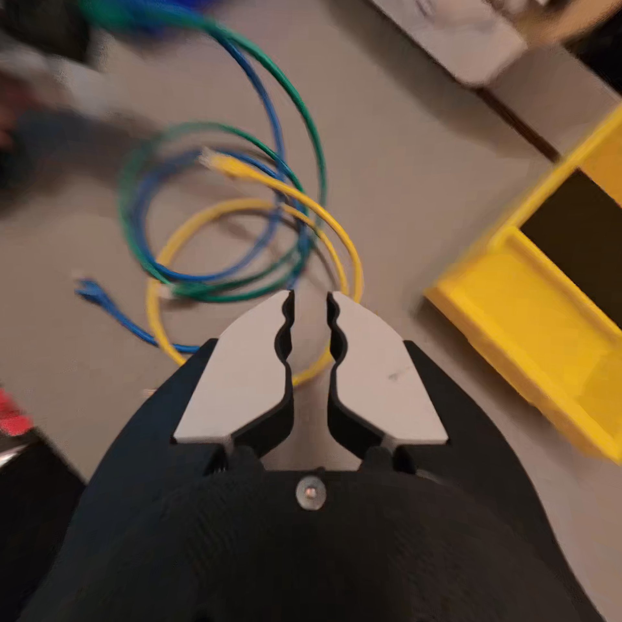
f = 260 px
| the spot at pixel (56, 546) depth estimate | 21.5 cm |
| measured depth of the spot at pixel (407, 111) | 31.7 cm |
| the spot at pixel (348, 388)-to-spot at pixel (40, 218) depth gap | 16.3 cm |
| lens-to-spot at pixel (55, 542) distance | 21.6 cm |
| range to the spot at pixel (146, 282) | 24.1 cm |
